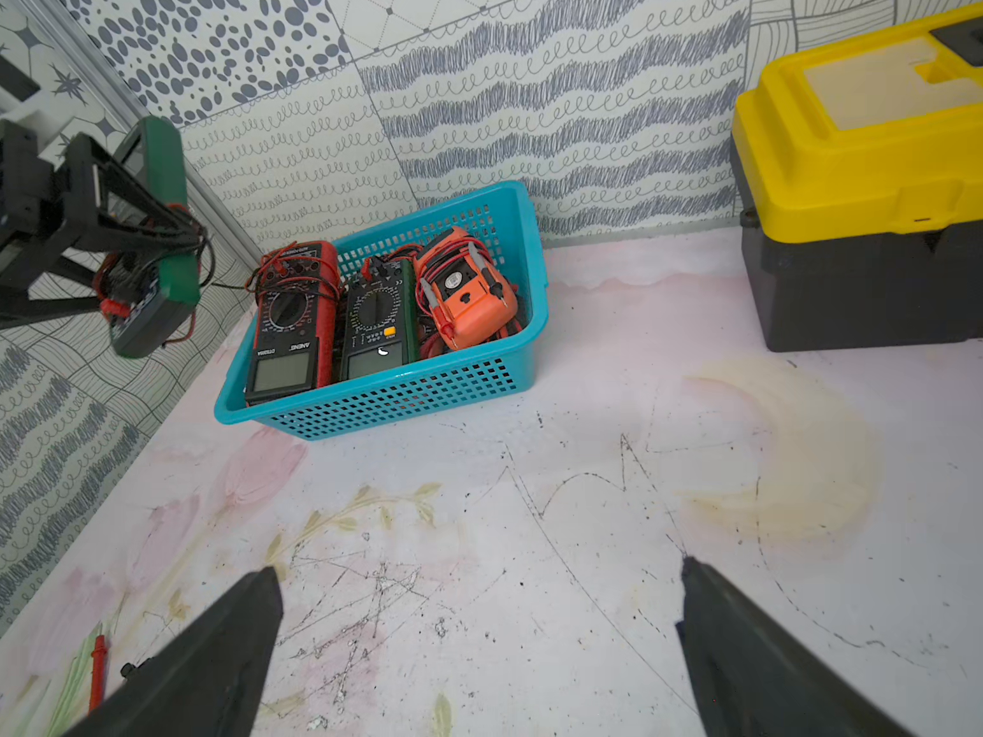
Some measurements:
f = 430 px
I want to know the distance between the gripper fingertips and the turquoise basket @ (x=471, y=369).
30.1 cm
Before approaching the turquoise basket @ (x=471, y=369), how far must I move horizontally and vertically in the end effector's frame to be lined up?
Left 0.3 cm / down 10.5 cm
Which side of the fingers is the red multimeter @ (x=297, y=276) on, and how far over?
Left 19.7 cm
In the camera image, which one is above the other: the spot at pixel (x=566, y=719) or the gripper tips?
The gripper tips
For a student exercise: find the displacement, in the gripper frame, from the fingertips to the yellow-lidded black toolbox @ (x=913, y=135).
Right 24.4 cm / up 7.9 cm / forward 20.1 cm
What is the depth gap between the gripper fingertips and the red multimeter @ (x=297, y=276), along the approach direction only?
39.2 cm
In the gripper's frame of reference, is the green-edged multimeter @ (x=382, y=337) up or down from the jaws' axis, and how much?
Down 10.7 cm
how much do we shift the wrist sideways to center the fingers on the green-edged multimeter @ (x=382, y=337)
Left 9.8 cm
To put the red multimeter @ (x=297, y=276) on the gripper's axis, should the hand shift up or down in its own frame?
Down
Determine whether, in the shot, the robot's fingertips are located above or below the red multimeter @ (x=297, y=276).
Below
